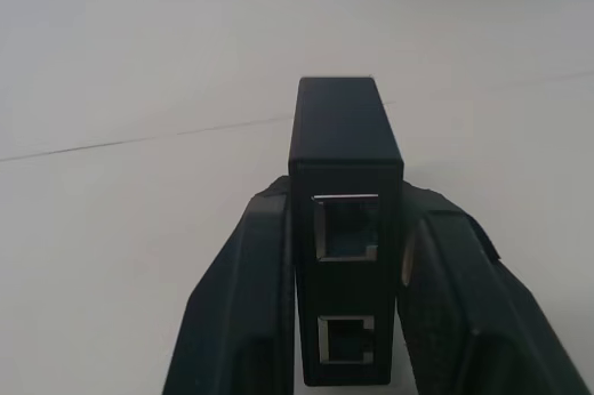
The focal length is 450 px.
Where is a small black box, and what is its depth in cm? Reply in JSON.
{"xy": [346, 166], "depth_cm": 7.6}
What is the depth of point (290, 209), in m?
0.080
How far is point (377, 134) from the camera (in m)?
0.086
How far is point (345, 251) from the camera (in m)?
0.081
